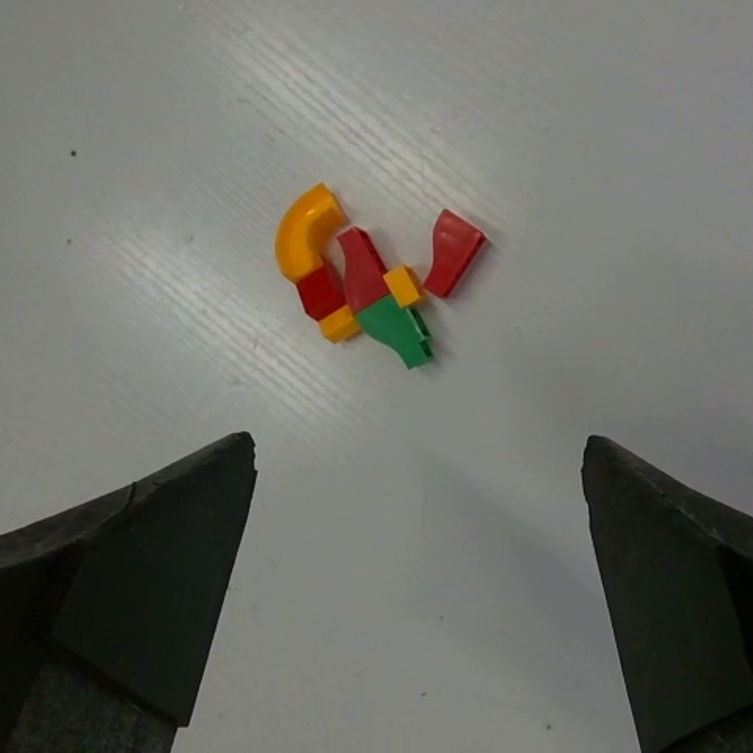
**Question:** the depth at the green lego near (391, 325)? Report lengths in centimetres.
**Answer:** 25.7

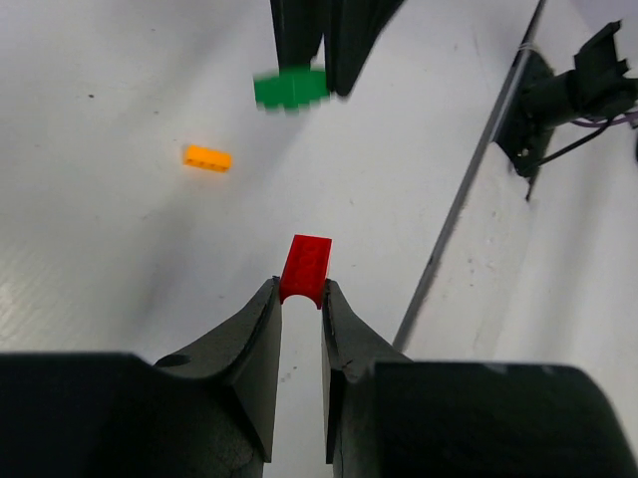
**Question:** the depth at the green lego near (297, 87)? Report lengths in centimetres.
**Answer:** 13.0

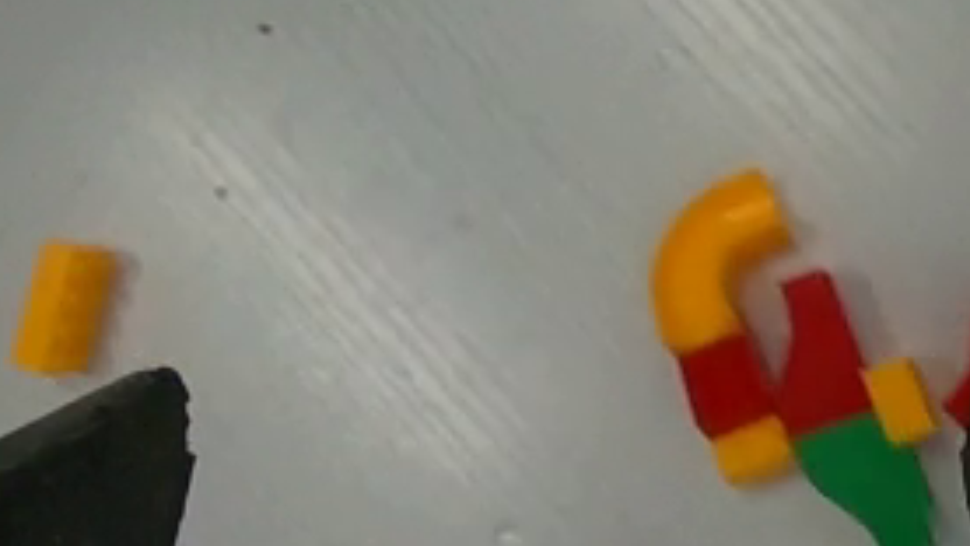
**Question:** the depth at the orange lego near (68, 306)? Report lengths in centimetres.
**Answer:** 33.3

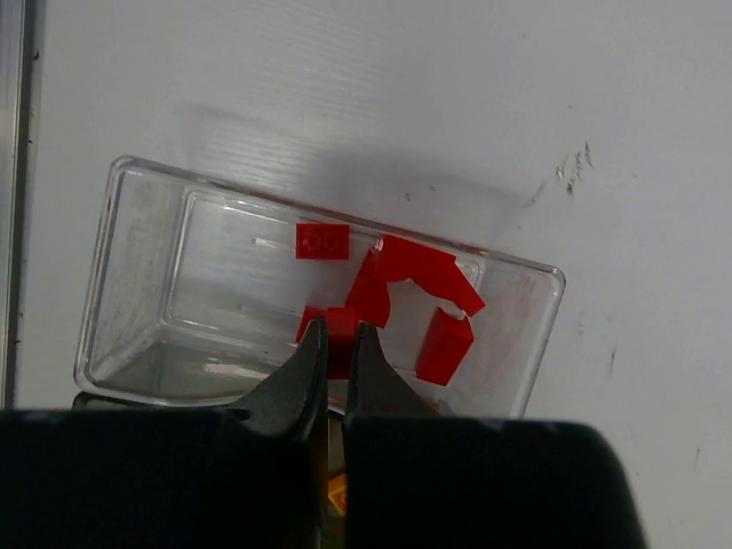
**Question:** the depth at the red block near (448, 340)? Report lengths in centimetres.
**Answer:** 21.2

